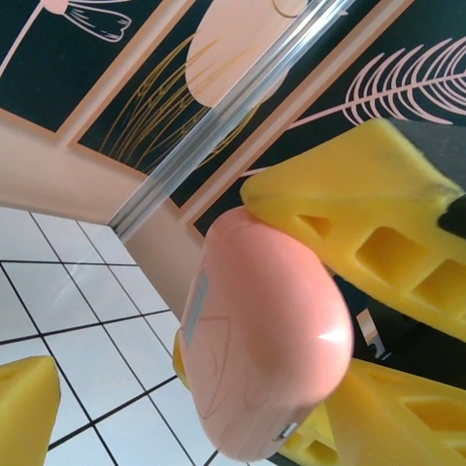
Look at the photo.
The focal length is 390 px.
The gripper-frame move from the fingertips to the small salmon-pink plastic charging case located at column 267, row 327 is 1.3 cm right, 2.7 cm up and 1.5 cm back.
